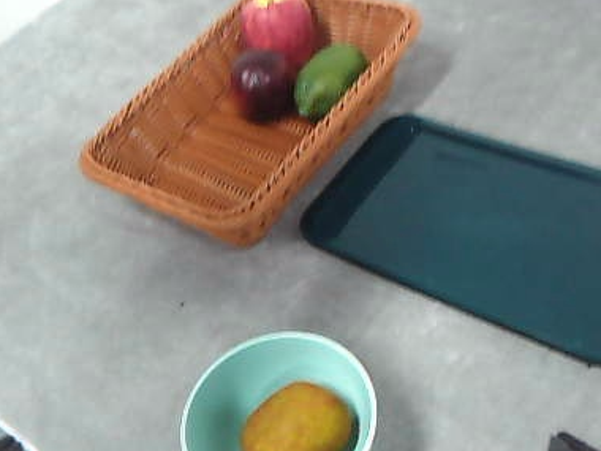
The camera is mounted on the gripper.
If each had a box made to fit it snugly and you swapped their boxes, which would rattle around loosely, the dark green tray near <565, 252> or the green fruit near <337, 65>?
the green fruit
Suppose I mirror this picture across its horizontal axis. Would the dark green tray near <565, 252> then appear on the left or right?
right
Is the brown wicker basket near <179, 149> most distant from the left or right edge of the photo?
right
